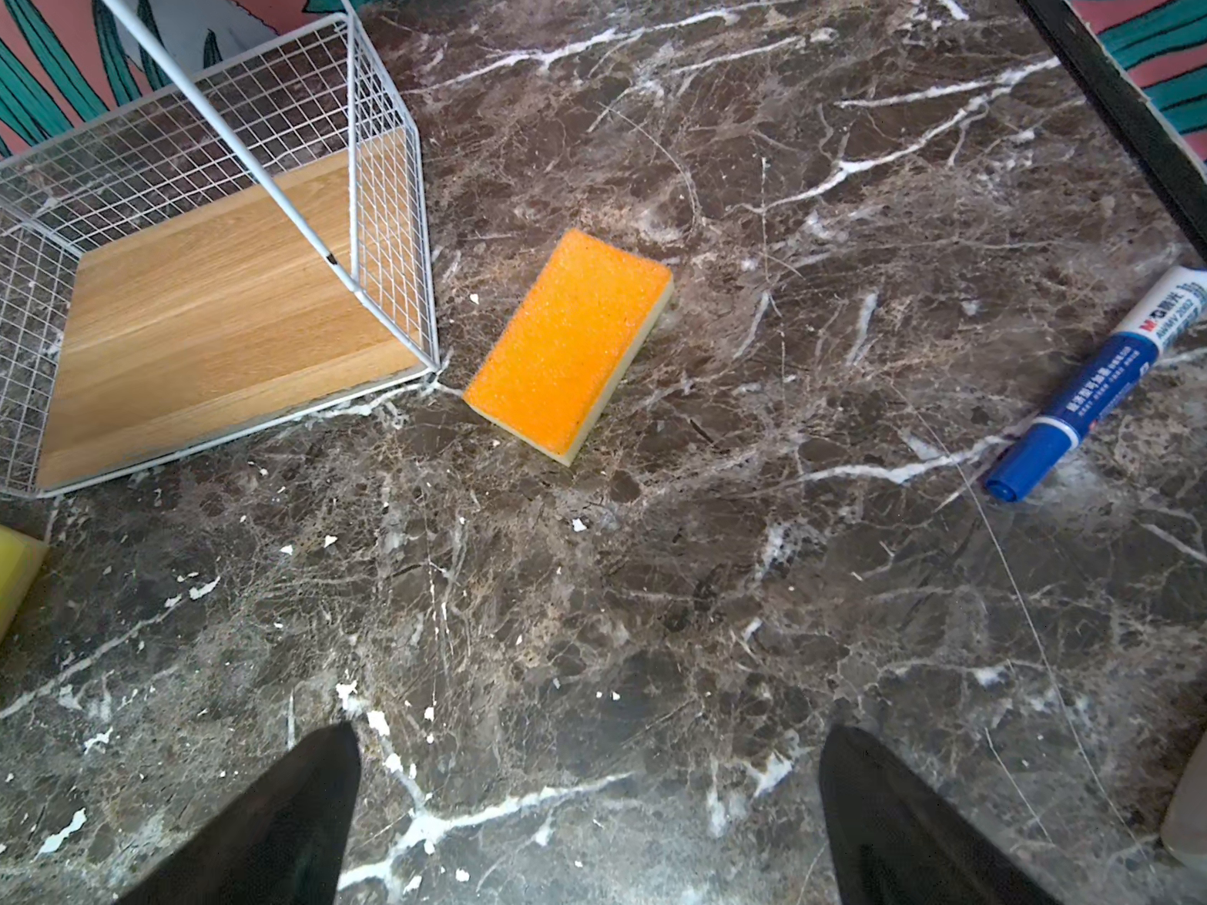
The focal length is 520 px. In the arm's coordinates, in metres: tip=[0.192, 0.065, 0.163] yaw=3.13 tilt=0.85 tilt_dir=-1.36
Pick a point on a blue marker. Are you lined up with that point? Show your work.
Blue marker: at (1099, 386)
Spot straight below the gripper: (663, 698)
Error right in the picture ≈ 0.195 m
Error up in the picture ≈ 0.117 m
Picture right, in the arm's axes = (cos(yaw), sin(yaw)) = (cos(3.13), sin(3.13)) = (-1.000, 0.012)
Picture up, in the arm's axes = (-sin(yaw), cos(yaw)) = (-0.012, -1.000)
Move = error right × picture right + error up × picture up = 0.195 × (-1.000, 0.012) + 0.117 × (-0.012, -1.000) = (-0.196, -0.115) m
Target = tip + move = (0.192, 0.065) + (-0.196, -0.115) = (-0.004, -0.050) m
Distance to move = √((-0.196)² + (-0.115)²) = 0.227 m
Lined up (within 0.02 m)? 0.227 ≥ 0.02, so no
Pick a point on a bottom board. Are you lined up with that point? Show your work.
Bottom board: at (211, 316)
Spot straight below the gripper: (663, 698)
Error right in the picture ≈ -0.300 m
Error up in the picture ≈ 0.230 m
Picture right, in the arm's axes = (cos(yaw), sin(yaw)) = (cos(3.13), sin(3.13)) = (-1.000, 0.012)
Picture up, in the arm's axes = (-sin(yaw), cos(yaw)) = (-0.012, -1.000)
Move = error right × picture right + error up × picture up = -0.300 × (-1.000, 0.012) + 0.230 × (-0.012, -1.000) = (0.297, -0.234) m
Target = tip + move = (0.192, 0.065) + (0.297, -0.234) = (0.489, -0.169) m
Distance to move = √(0.297² + (-0.234)²) = 0.378 m
Lined up (within 0.02 m)? 0.378 ≥ 0.02, so no
